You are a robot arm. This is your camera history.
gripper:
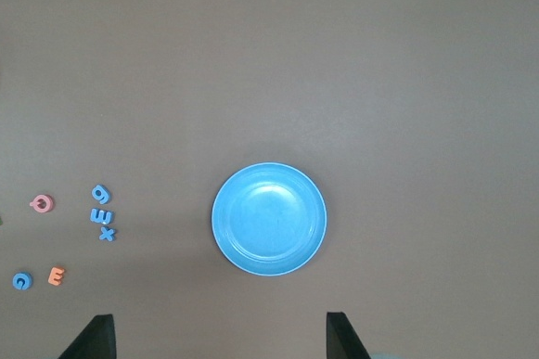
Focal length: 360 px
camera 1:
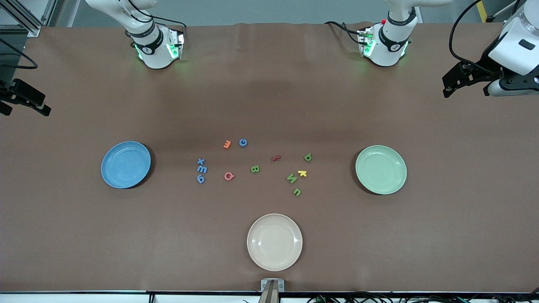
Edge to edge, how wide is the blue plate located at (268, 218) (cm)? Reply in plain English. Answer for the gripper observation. Measured across, the blue plate located at (268, 218) comes to 19.8 centimetres.
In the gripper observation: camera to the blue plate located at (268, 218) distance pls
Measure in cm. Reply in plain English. The depth at the blue plate located at (268, 218) is 64.0 centimetres.
